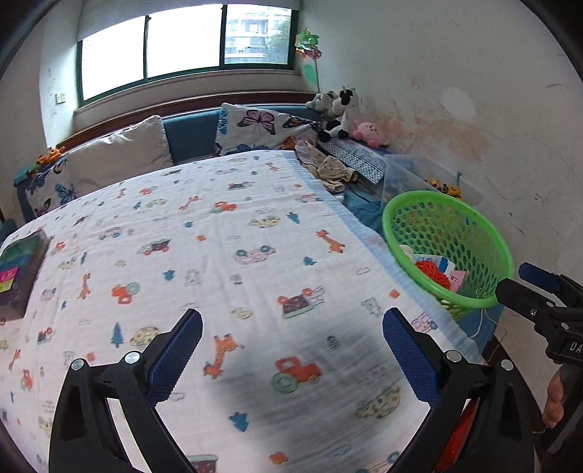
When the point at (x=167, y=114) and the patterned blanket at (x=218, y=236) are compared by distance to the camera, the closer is the patterned blanket at (x=218, y=236).
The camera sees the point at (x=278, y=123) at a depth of 112.2 cm.
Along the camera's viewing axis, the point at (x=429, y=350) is 6.8 cm out.
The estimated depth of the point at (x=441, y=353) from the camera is 6.6 cm.
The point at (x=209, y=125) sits 105.3 cm from the camera.
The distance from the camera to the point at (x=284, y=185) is 43.7 cm.
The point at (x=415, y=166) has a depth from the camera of 94.9 cm.
